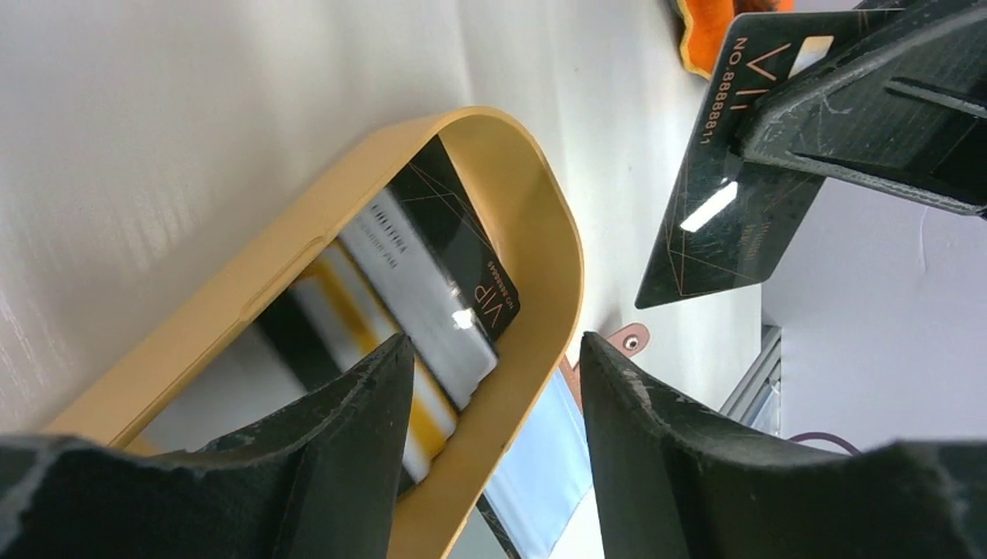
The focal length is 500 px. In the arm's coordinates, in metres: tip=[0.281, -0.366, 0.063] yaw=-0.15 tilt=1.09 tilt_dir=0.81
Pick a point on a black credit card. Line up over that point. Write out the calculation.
Black credit card: at (722, 198)
Spot straight below the gripper: (421, 331)
Gap right in the image ~ 0.033 m
Gap up in the image ~ 0.040 m
Image right, in the arm's axes = (cos(yaw), sin(yaw)) = (cos(-0.15), sin(-0.15)) = (0.989, -0.149)
Image up, in the arm's axes = (-sin(yaw), cos(yaw)) = (0.149, 0.989)
Move = gap right * image right + gap up * image up = 0.033 * (0.989, -0.149) + 0.040 * (0.149, 0.989) = (0.039, 0.035) m
New position = tip + move = (0.281, -0.366) + (0.039, 0.035) = (0.320, -0.331) m
Distance to move = sqrt(0.039**2 + 0.035**2) = 0.052 m
Lined up to begin with (within 0.02 m)? 0.052 >= 0.02, so no
